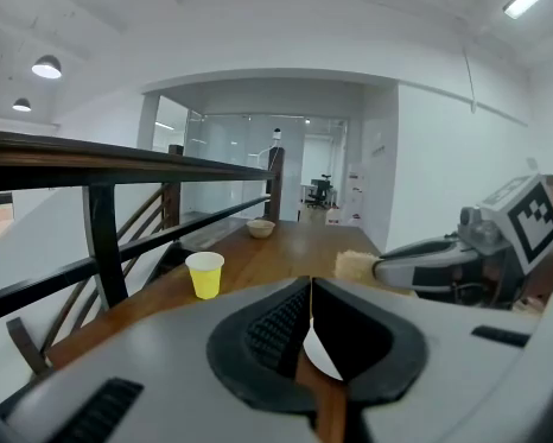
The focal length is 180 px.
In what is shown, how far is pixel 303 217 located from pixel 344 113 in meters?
2.568

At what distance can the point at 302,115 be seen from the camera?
10.570 feet

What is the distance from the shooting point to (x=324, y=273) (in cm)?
47.9

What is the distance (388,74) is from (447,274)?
2.129 m

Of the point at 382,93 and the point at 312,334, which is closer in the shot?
the point at 312,334

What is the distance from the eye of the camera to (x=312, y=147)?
445.0 cm

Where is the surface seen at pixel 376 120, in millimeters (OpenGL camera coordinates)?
(1401, 1414, -2015)

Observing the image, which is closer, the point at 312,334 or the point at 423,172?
the point at 312,334

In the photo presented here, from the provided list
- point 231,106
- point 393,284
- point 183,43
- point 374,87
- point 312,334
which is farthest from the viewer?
point 231,106

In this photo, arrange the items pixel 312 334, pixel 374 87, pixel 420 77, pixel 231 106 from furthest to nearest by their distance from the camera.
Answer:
pixel 231 106 → pixel 374 87 → pixel 420 77 → pixel 312 334

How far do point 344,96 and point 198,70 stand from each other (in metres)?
2.681

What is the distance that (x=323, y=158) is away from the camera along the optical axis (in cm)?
455.3

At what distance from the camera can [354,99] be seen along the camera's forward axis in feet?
9.158

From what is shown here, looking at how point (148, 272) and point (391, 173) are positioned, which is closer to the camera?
point (391, 173)

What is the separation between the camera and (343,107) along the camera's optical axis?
2903 millimetres

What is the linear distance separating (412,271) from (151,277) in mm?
2332

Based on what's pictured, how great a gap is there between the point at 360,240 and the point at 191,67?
8.673 ft

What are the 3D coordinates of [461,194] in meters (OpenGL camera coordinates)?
(2.027, 0.219, -1.349)

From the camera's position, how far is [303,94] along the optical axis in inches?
117.24

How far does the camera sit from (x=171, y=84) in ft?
6.441

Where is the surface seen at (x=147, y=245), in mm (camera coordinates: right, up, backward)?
(-343, -72, -446)

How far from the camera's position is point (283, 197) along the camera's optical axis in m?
3.797

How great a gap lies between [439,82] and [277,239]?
7.699ft
